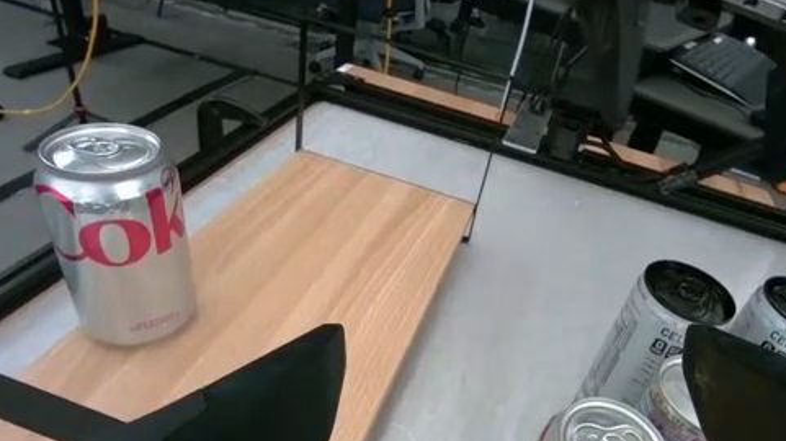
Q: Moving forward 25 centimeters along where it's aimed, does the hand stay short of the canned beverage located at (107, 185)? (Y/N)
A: N.
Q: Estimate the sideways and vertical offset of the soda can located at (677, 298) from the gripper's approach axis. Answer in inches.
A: You'd move 4.4 inches to the right and 2.8 inches down.
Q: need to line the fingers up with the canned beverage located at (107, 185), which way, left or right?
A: Hmm, left.
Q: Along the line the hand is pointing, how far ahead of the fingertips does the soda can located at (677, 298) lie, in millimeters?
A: 179 millimeters more.
